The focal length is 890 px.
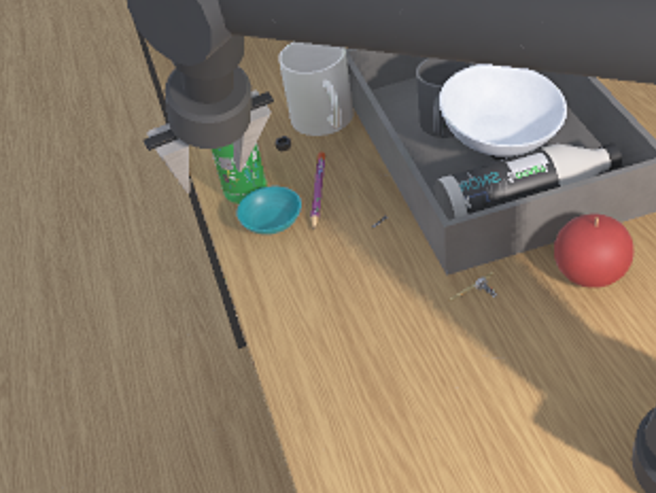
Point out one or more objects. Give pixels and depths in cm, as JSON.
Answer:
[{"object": "bowl", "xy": [502, 109], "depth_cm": 110.8}, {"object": "bottle", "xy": [521, 177], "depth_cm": 100.8}, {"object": "mug", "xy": [317, 90], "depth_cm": 116.3}]

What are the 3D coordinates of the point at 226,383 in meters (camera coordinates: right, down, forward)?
(-0.232, 0.310, 1.991)

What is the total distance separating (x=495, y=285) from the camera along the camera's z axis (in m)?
0.983

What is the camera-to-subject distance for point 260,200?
1.116 metres

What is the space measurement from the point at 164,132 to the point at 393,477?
1.269ft

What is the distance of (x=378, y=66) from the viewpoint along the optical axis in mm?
1246

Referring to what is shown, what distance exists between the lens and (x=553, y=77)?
120.0cm

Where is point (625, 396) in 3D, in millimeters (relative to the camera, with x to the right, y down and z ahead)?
(283, 143, 865)

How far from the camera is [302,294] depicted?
3.316 ft

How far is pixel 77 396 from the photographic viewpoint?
201.7 centimetres

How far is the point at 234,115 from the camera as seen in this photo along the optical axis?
2.578 feet

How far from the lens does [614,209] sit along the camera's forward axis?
1009 millimetres
